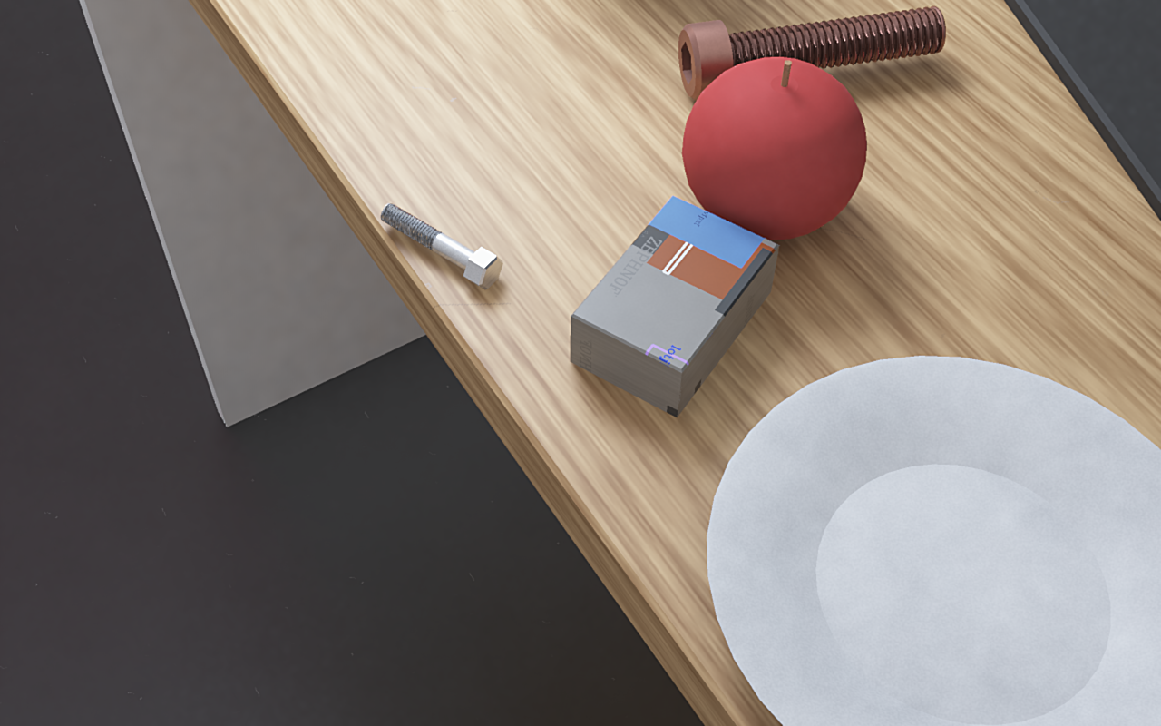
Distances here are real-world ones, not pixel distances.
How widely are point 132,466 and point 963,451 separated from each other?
0.938 meters

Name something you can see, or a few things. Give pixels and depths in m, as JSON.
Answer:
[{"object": "bolt", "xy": [448, 248], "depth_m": 0.519}, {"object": "plate", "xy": [942, 553], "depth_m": 0.449}]

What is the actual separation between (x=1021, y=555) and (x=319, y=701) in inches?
30.57

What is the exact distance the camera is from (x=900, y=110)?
0.580 m

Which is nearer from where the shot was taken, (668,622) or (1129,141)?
(668,622)

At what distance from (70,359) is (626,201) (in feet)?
3.006

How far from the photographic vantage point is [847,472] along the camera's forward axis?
0.464m

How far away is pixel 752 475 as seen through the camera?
1.485 feet

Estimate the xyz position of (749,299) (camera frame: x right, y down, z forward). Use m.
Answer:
(0.060, -0.023, 0.496)

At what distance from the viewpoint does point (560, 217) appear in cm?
54.2

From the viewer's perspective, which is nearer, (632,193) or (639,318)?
(639,318)

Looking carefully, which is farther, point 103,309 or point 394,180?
point 103,309

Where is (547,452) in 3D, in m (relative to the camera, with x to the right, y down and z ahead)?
(-0.011, 0.030, 0.475)

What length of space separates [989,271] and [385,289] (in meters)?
0.801

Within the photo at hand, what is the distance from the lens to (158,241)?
55.34 inches

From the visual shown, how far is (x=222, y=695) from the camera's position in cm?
111.3

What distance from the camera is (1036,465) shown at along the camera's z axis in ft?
1.526

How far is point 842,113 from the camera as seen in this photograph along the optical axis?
496mm
